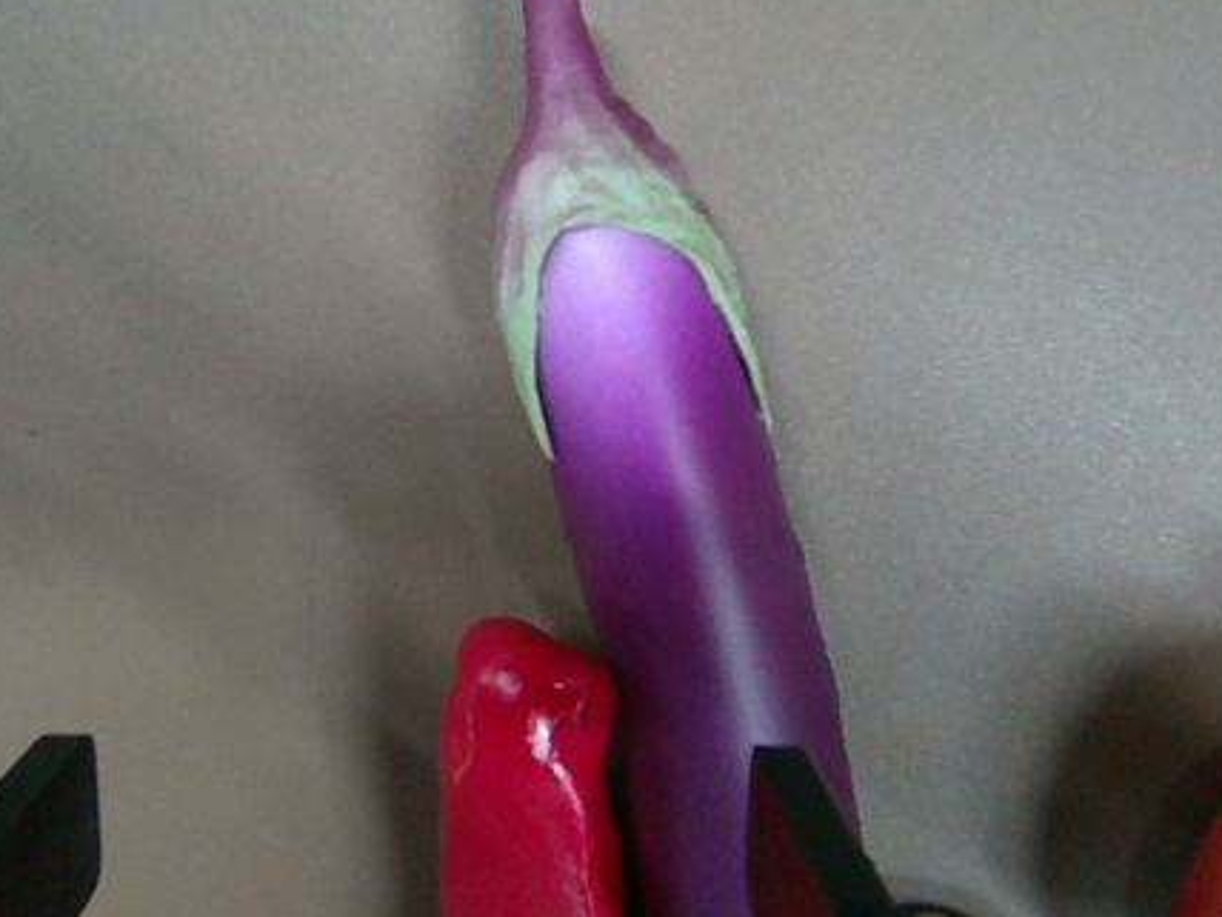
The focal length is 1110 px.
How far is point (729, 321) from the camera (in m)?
0.165
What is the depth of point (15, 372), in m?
0.202
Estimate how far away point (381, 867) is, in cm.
22.1
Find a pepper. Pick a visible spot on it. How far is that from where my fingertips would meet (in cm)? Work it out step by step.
Where the fingertips would meet: at (425, 808), depth: about 16.4 cm
Pepper: at (532, 875), depth: about 16.7 cm
Ahead = object depth - fingertip depth = 16.7 - 16.4 = 0.3 cm
Right of the fingertips: about 1.6 cm
Down from the fingertips: about 1.1 cm
Straight-line distance = sqrt(ahead^2 + right^2 + down^2) = sqrt(0.3^2 + 1.6^2 + 1.1^2) = 2.0 cm
